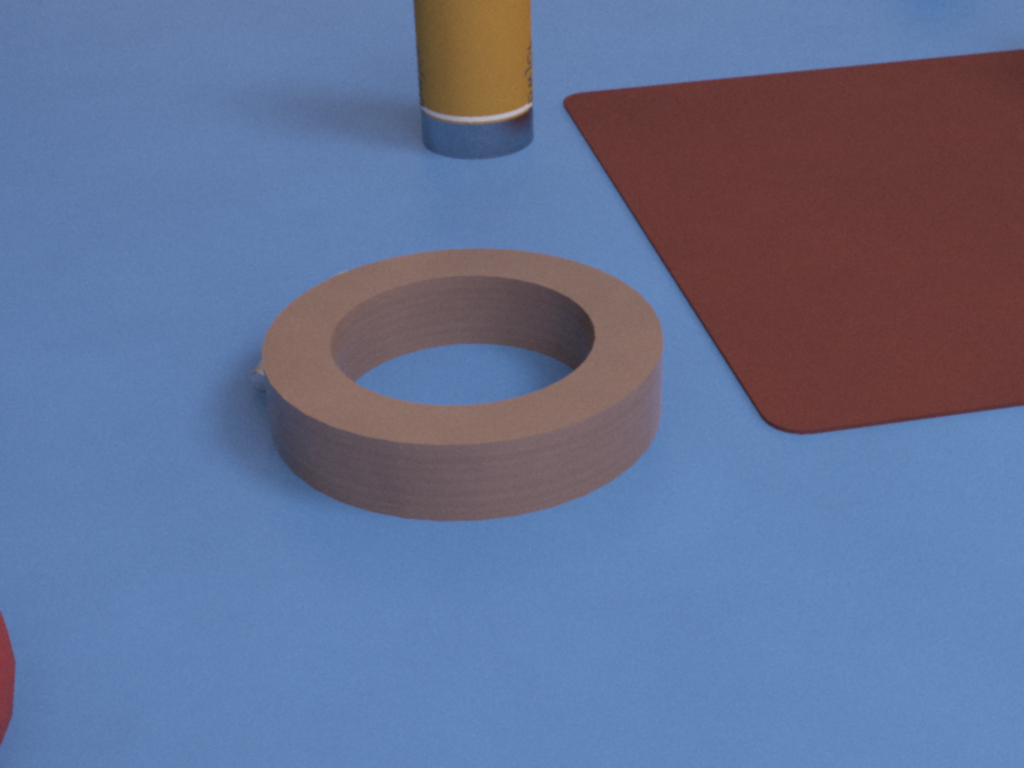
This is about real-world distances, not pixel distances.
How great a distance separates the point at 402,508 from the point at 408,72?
1.144 feet

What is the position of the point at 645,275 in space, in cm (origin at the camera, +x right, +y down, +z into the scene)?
(4.5, -3.7, 52.5)

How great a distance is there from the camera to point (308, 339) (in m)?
0.444

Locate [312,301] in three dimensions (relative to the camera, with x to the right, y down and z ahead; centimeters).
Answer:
(-6.0, -2.5, 46.4)

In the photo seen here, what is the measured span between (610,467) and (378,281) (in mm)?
103

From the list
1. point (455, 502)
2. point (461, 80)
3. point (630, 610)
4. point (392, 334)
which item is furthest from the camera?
point (461, 80)

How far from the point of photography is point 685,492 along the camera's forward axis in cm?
41.5

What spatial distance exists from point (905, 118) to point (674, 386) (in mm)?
235

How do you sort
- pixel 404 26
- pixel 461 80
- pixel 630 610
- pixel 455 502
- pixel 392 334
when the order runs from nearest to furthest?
pixel 630 610 → pixel 455 502 → pixel 392 334 → pixel 461 80 → pixel 404 26

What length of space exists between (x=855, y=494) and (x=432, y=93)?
0.274 metres

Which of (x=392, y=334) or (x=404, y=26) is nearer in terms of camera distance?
(x=392, y=334)

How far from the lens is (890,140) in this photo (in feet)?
2.025

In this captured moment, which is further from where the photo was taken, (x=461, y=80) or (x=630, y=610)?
(x=461, y=80)

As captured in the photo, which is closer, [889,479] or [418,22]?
[889,479]

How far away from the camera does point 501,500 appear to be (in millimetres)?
405

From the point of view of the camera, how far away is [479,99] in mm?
604

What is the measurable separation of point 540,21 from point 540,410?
0.404 metres

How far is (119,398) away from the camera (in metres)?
0.466

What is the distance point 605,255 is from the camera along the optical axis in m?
0.539

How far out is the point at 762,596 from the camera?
1.234 feet

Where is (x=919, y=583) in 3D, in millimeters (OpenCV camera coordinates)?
(100, 49, 379)

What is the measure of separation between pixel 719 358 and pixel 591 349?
0.046 metres

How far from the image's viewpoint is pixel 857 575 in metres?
0.382
